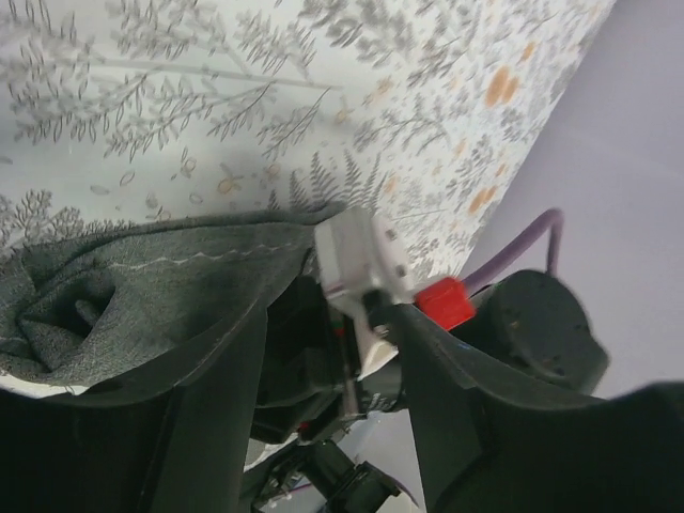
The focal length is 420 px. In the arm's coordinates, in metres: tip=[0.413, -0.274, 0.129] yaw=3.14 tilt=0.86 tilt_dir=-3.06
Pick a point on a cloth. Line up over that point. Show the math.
Cloth: at (93, 305)
Spot straight below the gripper: (164, 192)
Error right in the picture ≈ -0.052 m
Error up in the picture ≈ -0.030 m
Picture right, in the arm's axes = (cos(yaw), sin(yaw)) = (cos(3.14), sin(3.14)) = (-1.000, 0.002)
Picture up, in the arm's axes = (-sin(yaw), cos(yaw)) = (-0.002, -1.000)
Move = error right · picture right + error up · picture up = -0.052 · (-1.000, 0.002) + (-0.030) · (-0.002, -1.000) = (0.052, 0.030) m
Target = tip + move = (0.413, -0.274) + (0.052, 0.030) = (0.465, -0.244) m
Distance to move = √(0.052² + 0.030²) = 0.060 m
Already lined up (within 0.02 m)? 0.060 ≥ 0.02, so no
